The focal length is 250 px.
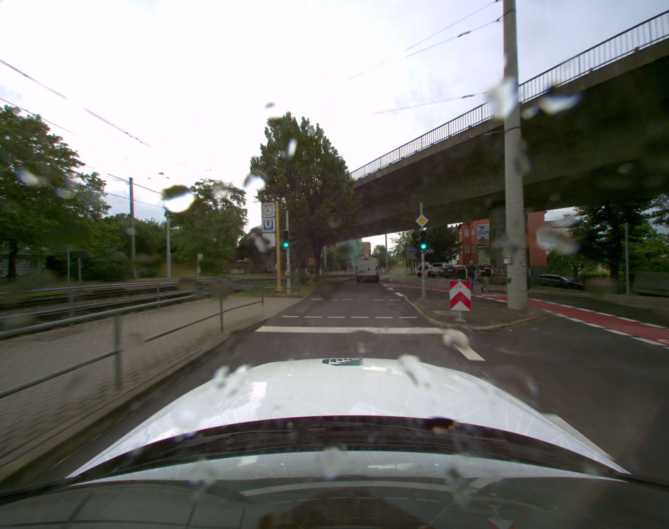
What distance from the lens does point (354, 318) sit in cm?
728

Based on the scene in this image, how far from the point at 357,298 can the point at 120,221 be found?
46158 mm

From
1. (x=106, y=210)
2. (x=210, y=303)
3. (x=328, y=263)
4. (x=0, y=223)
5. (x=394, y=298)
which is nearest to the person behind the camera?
(x=210, y=303)

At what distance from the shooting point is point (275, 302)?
1009 centimetres

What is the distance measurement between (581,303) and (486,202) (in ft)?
40.6

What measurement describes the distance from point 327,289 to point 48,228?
22.6m

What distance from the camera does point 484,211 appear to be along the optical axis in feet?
77.4

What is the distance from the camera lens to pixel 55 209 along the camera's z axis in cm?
2182

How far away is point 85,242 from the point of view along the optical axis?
890 inches

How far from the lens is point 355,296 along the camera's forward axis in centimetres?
1216

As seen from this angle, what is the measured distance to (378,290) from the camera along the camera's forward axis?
15.1 meters

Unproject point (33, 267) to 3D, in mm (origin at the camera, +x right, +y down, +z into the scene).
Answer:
(-38541, 532, 31595)

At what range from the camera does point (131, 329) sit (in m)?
5.51

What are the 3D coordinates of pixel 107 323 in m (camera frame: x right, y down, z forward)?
(-5.68, 1.47, 6.13)

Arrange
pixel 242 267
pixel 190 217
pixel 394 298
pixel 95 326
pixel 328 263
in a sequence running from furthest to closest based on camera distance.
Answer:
pixel 328 263 > pixel 242 267 > pixel 190 217 > pixel 394 298 > pixel 95 326

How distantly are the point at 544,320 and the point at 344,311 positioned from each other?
19.2 feet

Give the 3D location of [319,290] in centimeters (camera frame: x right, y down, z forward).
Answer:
(-117, 160, 1452)

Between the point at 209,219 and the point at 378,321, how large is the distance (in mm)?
37960

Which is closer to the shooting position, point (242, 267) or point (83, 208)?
point (83, 208)

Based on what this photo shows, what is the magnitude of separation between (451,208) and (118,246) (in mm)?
51603

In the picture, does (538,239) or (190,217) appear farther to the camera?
(190,217)

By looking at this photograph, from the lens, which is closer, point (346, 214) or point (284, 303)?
point (284, 303)

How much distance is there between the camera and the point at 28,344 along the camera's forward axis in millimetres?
4518
